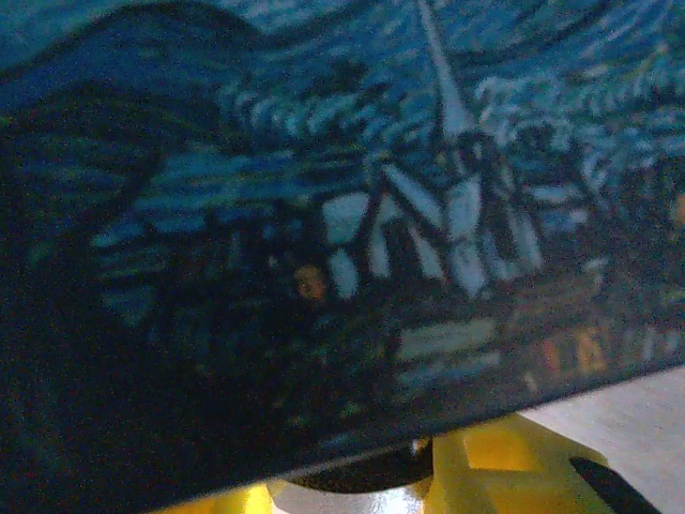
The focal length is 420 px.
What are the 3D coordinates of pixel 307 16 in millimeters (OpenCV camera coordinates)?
(-7, -47, 80)

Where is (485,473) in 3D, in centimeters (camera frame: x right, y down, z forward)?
(2.0, 3.1, 5.8)

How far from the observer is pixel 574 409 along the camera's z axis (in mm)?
197

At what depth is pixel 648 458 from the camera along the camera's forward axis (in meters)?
0.22

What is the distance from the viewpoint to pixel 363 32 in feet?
0.27

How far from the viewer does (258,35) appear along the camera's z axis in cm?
7.9

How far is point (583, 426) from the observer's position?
0.20 meters

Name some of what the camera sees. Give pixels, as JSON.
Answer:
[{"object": "padlock", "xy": [364, 473]}]

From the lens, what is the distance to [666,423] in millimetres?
220

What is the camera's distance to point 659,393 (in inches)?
8.51

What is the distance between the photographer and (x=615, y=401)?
20.6 cm
